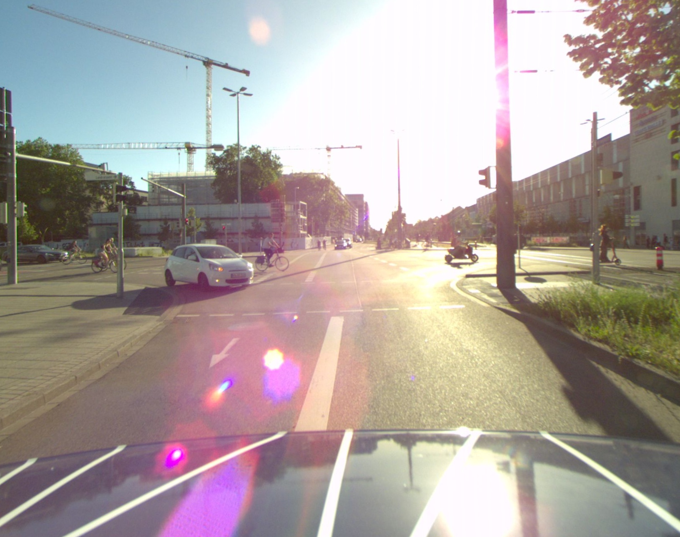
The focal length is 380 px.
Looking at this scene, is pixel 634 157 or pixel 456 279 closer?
pixel 456 279

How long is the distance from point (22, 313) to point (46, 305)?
103 cm

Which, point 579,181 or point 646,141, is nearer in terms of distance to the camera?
point 646,141

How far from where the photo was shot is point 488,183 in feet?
31.9

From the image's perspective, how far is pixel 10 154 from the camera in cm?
1500

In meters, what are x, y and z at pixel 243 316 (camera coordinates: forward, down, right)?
(8.72, 1.06, -2.16)

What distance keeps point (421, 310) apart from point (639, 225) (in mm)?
59418

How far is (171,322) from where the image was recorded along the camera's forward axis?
27.5ft

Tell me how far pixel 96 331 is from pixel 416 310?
6.38 metres

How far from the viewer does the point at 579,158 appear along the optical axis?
71945 millimetres

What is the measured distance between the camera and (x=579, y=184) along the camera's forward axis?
2846 inches

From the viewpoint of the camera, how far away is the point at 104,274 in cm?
1988

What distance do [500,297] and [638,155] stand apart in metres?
63.6

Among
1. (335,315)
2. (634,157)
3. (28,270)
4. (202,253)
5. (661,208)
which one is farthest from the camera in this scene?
(634,157)

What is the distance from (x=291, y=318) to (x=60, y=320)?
5.19 metres

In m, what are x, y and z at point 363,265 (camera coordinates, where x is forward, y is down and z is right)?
(21.28, -0.22, 1.33)

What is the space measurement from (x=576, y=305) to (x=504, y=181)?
15.0 feet

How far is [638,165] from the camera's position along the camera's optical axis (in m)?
54.8

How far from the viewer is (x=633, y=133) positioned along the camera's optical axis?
55.3 meters

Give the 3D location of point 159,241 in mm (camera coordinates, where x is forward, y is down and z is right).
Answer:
(71844, -5381, -33693)

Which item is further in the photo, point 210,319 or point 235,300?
point 235,300

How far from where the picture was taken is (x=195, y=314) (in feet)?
30.1

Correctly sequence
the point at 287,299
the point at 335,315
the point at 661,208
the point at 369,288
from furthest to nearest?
1. the point at 661,208
2. the point at 369,288
3. the point at 287,299
4. the point at 335,315
